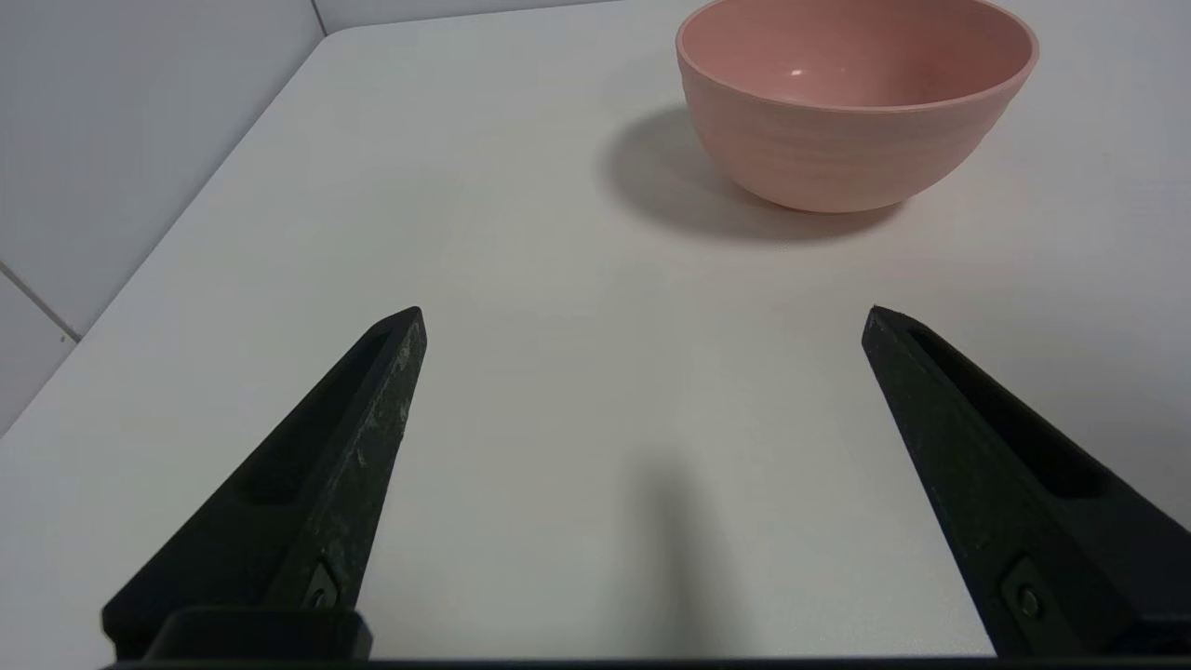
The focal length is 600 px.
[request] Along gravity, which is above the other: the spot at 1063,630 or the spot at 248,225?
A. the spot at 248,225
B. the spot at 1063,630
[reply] B
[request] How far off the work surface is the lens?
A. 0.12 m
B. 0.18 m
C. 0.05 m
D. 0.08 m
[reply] B
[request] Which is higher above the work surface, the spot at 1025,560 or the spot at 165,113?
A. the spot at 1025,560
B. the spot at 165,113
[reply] A
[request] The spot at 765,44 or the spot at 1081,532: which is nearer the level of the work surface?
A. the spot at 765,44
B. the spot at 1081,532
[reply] A
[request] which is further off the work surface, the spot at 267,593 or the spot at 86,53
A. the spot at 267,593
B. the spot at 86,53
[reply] A
